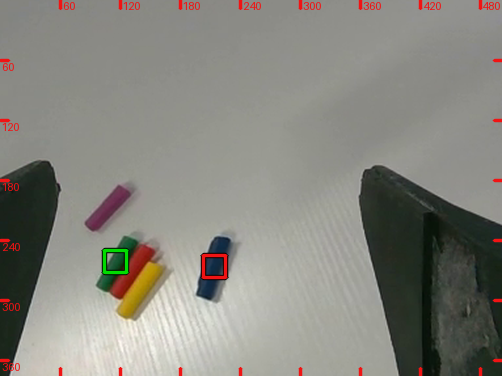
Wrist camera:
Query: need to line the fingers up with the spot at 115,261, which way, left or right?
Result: Pretty sure it's left.
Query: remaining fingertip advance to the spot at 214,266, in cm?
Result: Approximately 5.5 cm.
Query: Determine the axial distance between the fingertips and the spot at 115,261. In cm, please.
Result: 7.0 cm or so.
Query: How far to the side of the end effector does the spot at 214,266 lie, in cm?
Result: Roughly 0.6 cm left.
